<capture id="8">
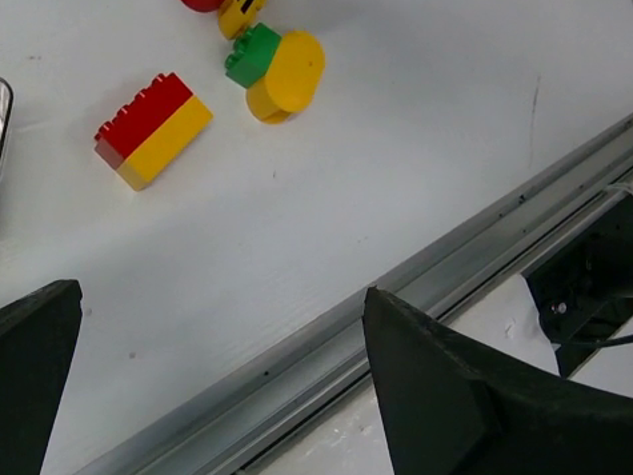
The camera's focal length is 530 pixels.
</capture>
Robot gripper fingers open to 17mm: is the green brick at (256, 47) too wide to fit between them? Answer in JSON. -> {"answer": true}
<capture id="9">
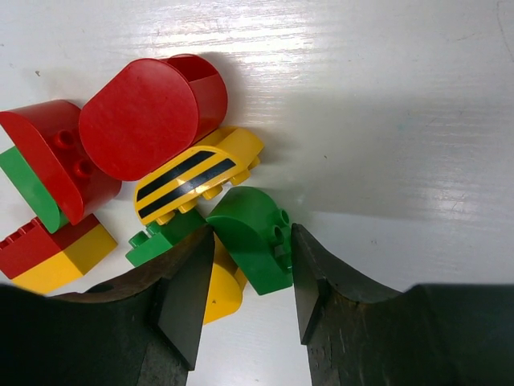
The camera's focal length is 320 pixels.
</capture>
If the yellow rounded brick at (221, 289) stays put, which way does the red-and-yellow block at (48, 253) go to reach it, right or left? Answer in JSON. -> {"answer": "right"}
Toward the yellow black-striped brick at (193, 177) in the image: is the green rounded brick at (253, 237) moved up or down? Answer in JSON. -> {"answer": "up"}
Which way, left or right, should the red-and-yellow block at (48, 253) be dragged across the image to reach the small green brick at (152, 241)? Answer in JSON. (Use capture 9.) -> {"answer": "right"}
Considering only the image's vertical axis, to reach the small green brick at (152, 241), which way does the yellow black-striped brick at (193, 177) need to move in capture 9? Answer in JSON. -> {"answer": "down"}
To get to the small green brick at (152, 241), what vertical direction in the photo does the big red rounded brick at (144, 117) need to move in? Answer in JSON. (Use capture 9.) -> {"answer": "down"}
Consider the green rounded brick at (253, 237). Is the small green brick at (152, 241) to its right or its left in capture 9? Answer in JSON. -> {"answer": "left"}
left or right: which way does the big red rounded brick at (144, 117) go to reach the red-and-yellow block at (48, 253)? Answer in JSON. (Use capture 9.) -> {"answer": "left"}
